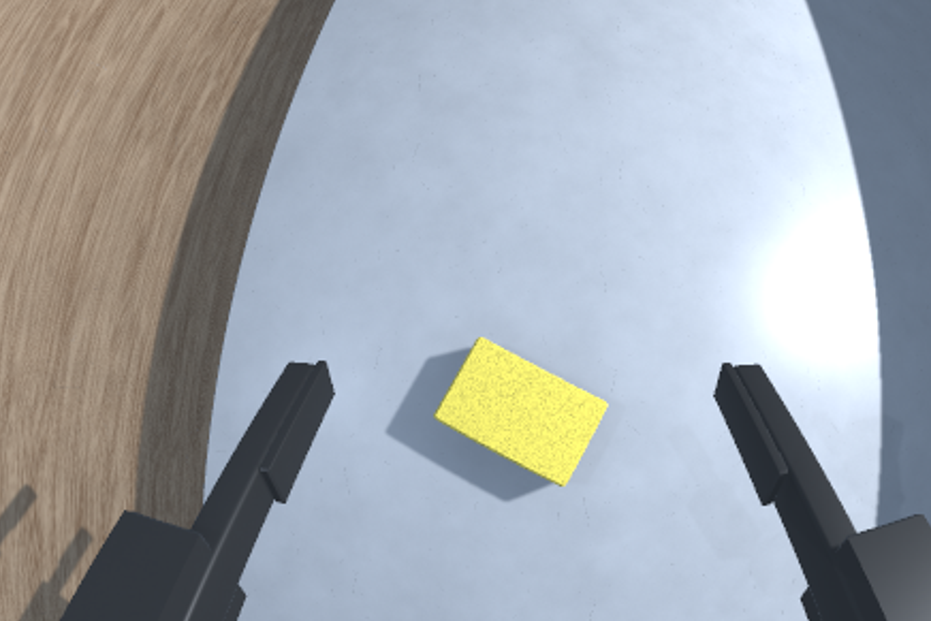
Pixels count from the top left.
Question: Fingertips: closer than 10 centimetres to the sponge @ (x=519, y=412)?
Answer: No

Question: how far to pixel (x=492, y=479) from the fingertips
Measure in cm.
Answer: About 28 centimetres

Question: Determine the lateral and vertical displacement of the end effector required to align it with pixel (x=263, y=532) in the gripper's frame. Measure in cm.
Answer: Left by 22 centimetres and down by 28 centimetres

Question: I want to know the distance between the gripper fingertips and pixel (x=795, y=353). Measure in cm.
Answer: About 37 centimetres

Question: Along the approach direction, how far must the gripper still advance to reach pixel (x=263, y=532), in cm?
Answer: About 11 centimetres

